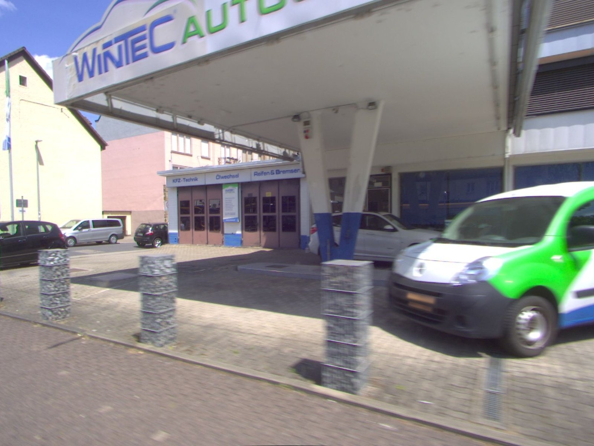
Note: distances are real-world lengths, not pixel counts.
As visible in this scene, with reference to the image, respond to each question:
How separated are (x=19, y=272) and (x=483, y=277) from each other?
11.9 m

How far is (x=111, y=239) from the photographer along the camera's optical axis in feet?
88.1

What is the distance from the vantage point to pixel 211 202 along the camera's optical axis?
23849 mm

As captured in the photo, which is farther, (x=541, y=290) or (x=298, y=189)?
(x=298, y=189)

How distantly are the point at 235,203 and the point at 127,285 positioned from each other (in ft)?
35.6

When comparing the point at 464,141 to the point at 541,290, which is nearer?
the point at 541,290

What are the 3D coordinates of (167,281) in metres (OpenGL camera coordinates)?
(-1.48, -0.65, -4.11)

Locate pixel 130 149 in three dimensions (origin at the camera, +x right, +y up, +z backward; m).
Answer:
(-17.75, 7.53, -38.47)

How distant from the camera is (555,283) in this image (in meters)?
3.72

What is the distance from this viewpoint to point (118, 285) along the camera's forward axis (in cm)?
792

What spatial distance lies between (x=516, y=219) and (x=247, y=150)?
28.0 ft

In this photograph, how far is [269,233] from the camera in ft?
58.2

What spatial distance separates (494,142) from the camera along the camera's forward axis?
38.7ft

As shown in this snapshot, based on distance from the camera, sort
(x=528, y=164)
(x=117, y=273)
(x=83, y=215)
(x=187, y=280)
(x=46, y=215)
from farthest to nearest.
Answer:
(x=83, y=215) → (x=46, y=215) → (x=528, y=164) → (x=117, y=273) → (x=187, y=280)

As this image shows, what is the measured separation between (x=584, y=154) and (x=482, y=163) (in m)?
2.70

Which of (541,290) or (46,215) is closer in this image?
(541,290)

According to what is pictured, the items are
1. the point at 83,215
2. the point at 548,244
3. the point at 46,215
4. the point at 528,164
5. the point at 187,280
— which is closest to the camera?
the point at 548,244

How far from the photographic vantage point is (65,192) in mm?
27376

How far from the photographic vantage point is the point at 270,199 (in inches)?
846

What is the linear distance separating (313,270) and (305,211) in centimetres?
789

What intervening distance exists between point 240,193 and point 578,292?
1598 centimetres

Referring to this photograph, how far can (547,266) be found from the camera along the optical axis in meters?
3.74

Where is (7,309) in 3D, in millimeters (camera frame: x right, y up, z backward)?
(-4910, -1399, -5992)
